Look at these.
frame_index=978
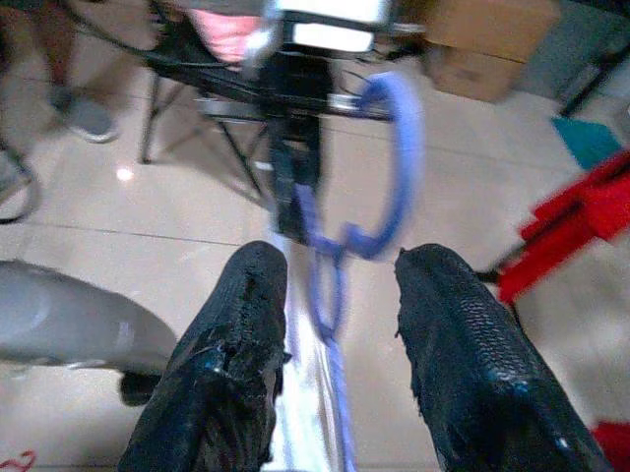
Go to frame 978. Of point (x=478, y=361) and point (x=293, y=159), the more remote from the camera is point (x=293, y=159).
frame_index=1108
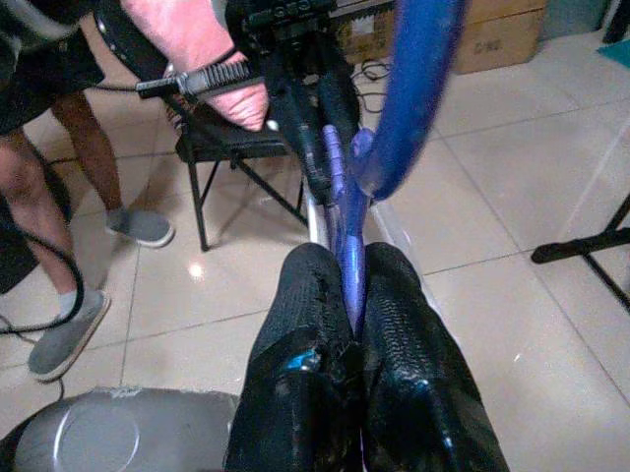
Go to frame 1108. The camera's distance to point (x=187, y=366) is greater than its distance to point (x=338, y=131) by 32.7 inches.
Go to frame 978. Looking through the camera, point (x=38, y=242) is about 39.5 inches away.
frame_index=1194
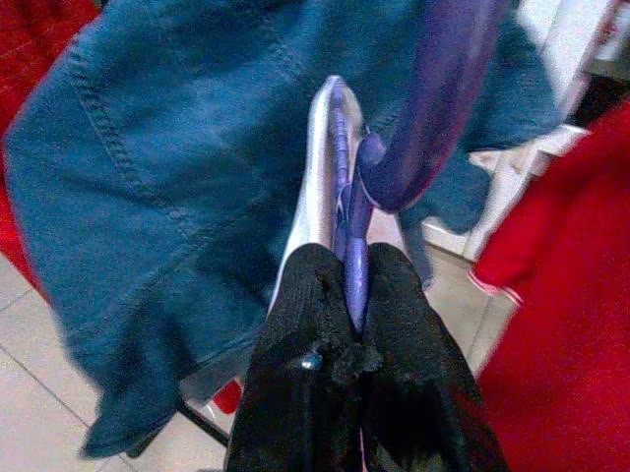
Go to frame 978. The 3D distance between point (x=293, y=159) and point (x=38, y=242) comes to 41.2 inches.
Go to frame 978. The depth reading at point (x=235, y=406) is 2.4 inches.
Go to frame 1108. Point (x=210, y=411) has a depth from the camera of 14.2 inches.
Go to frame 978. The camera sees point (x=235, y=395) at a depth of 2.4 inches.
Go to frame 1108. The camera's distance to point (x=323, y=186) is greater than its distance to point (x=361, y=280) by 2.8 inches.
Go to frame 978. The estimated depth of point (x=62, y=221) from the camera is 41.3 inches.
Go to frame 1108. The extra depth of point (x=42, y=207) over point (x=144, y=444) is 25.9 inches.
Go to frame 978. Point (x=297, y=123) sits 8.9 inches from the camera.
